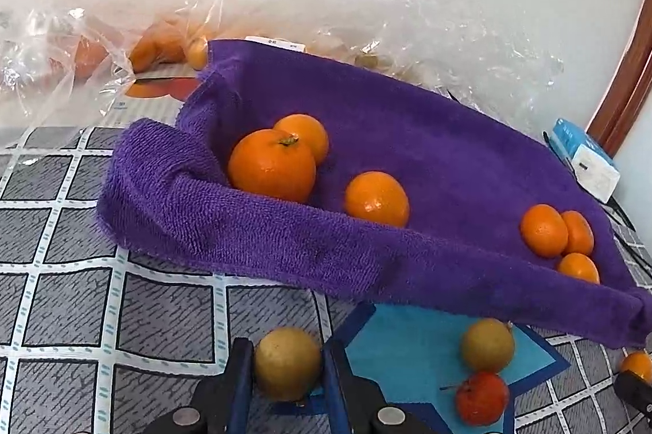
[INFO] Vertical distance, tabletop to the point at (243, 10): 2 in
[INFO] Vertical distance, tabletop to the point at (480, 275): 1 in
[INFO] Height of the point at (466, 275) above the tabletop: 1 in
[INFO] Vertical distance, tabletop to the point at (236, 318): 0 in
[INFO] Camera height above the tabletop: 5 in
